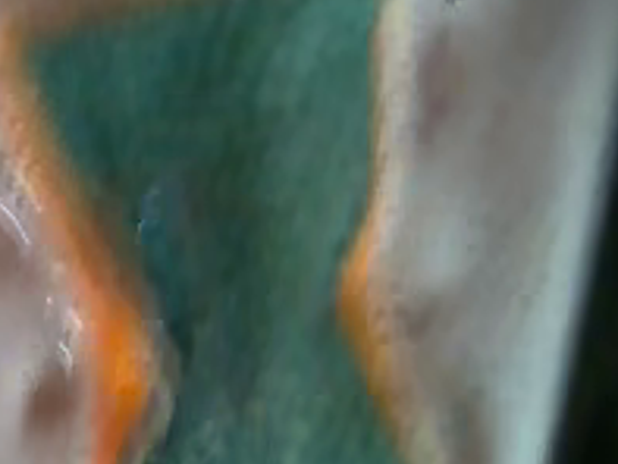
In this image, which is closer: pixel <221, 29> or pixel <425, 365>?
pixel <221, 29>
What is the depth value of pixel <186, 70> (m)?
0.133 m
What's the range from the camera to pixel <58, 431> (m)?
0.149 m
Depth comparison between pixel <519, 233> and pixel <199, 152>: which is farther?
pixel <519, 233>
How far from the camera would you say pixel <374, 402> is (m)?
0.147 m
